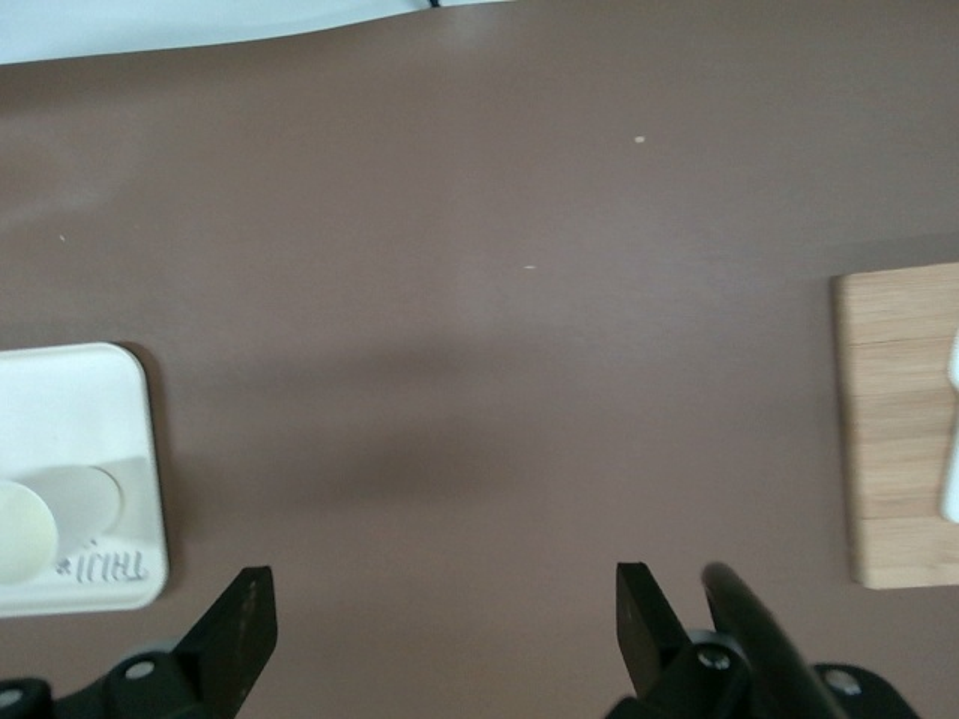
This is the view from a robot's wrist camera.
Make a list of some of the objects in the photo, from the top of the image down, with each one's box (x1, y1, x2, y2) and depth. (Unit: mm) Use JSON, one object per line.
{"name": "wooden cutting board", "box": [835, 264, 959, 589], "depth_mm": 424}
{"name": "white plastic tray", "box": [0, 343, 168, 617], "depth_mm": 475}
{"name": "white round object", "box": [0, 481, 58, 584], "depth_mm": 393}

